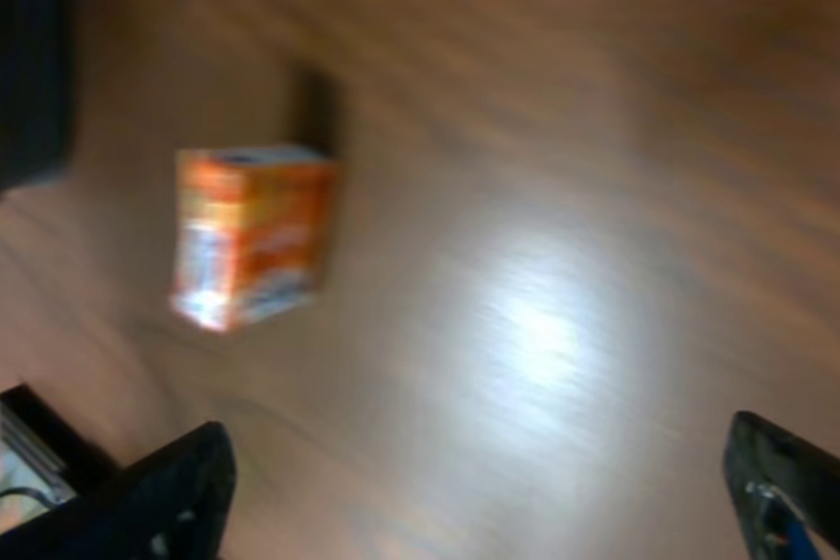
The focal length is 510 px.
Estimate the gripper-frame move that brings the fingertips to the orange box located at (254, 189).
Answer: 82 mm to the left, then 23 mm up, then 114 mm forward
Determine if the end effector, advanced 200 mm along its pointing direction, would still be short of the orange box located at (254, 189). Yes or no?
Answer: No
